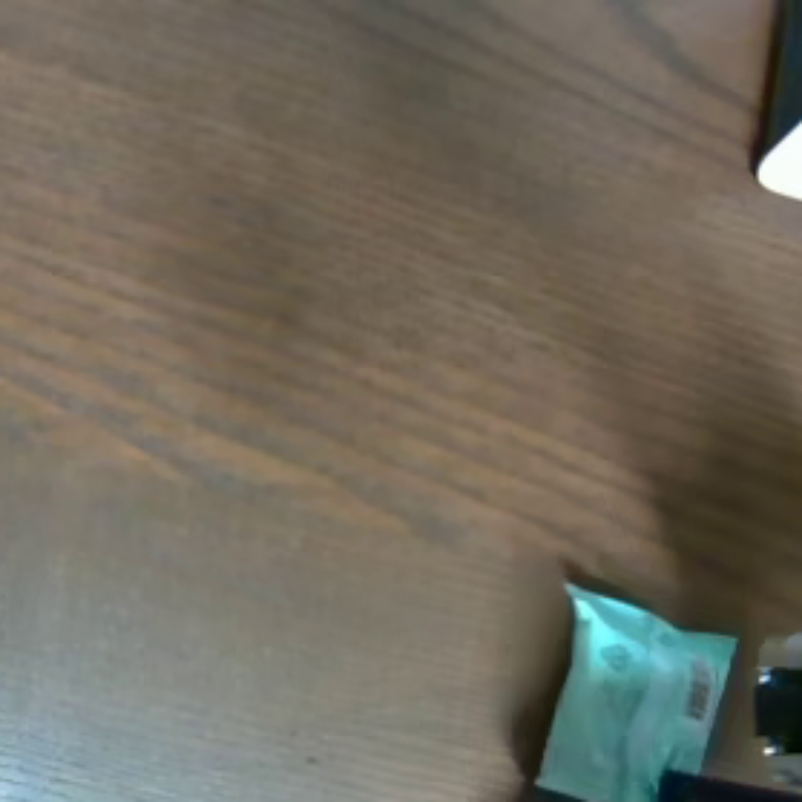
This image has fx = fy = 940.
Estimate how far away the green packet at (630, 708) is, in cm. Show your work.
Physical span ≈ 6.2 cm
Edges: (564, 689), (710, 733)
Apparent span = √((710 − 564)² + (733 − 689)²) = 152 px
Distance = focal length × physical span ÷ apparent span = 940 × 6.2 ÷ 152 = 38.3 cm
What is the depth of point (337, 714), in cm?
36.2
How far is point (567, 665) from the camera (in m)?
0.378
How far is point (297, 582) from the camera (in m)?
0.362
